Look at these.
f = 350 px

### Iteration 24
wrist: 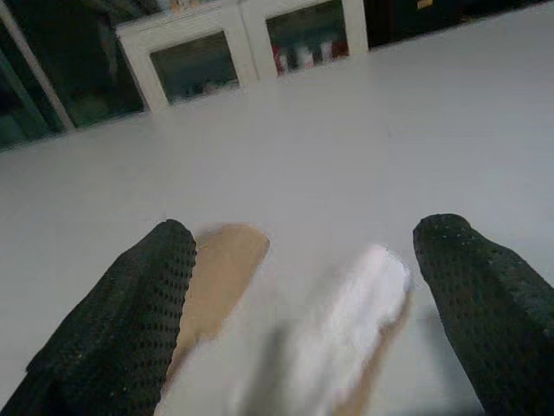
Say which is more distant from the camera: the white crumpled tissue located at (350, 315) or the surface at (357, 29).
The surface at (357, 29).
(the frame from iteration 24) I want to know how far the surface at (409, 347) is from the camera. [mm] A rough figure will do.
About 150 mm.
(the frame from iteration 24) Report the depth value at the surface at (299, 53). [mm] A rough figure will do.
About 1058 mm.

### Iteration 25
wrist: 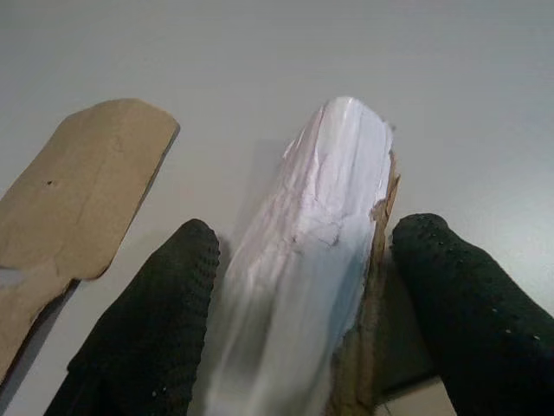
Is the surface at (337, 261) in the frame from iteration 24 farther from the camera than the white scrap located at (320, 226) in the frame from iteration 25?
Yes.
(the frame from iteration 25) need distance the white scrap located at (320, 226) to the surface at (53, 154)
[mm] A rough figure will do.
About 123 mm.
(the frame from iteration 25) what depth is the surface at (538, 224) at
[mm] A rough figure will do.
About 102 mm.
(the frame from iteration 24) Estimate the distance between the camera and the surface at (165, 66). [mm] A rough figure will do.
About 1008 mm.
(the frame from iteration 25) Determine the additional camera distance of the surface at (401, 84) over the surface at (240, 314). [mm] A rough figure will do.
About 64 mm.
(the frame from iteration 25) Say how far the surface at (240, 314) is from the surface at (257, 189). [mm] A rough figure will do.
About 50 mm.
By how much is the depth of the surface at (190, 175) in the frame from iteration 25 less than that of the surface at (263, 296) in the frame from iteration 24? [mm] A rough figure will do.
63 mm.
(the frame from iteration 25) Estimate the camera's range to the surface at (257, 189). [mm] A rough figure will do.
About 122 mm.
